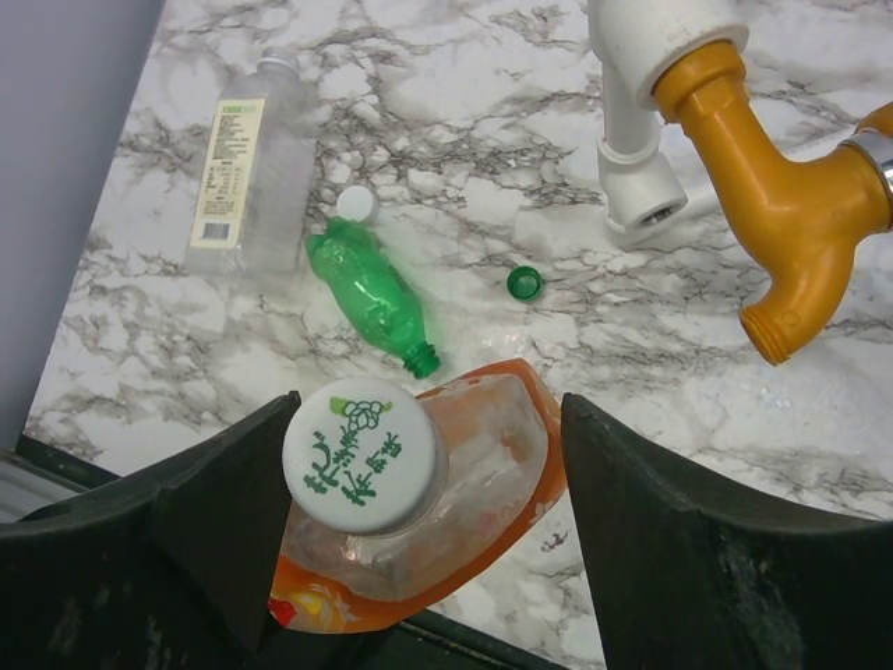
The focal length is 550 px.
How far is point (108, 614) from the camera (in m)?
0.067
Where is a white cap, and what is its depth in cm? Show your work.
Location: (364, 459)
Edge pixels: (365, 378), (365, 533)
Span in pixels = 533 - 378 = 155 px
Actual span ≈ 2.9 cm
Depth = focal length · actual span / span in pixels = 550 · 2.9 / 155 = 10.3 cm
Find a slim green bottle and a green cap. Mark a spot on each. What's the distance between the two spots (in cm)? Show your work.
Slim green bottle: pixel (373, 296), depth ≈ 46.0 cm
Green cap: pixel (525, 282), depth ≈ 47.2 cm
Offset in the image plane ≈ 13.0 cm
Depth offset = 47.2 - 46.0 = 1.2 cm
Distance = √(offset in the image plane² + depth offset²) = √(13.0² + 1.2²) = 13.1 cm
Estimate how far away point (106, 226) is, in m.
0.617
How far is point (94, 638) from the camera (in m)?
0.066
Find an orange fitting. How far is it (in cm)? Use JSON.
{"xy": [801, 217], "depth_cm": 15.6}
